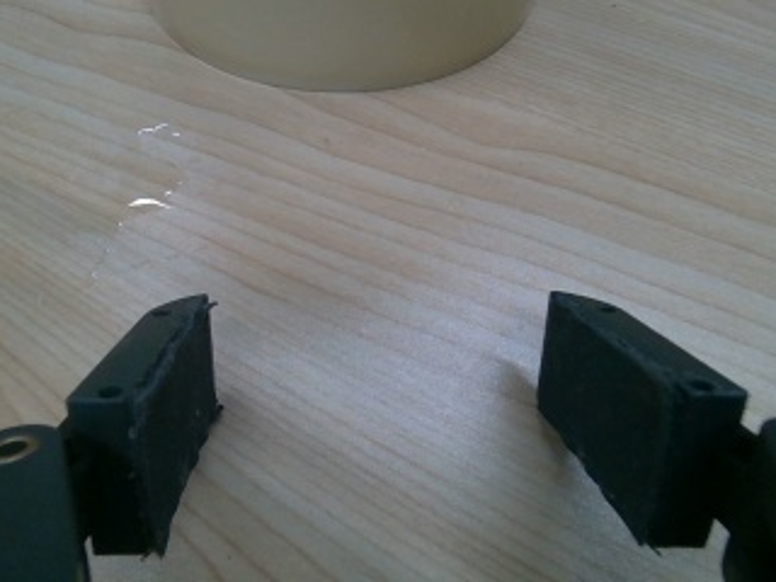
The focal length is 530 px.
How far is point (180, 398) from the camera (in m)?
0.074
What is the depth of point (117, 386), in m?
0.061
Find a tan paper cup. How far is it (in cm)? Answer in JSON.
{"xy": [321, 44], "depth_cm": 14.0}
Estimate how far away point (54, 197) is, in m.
0.132
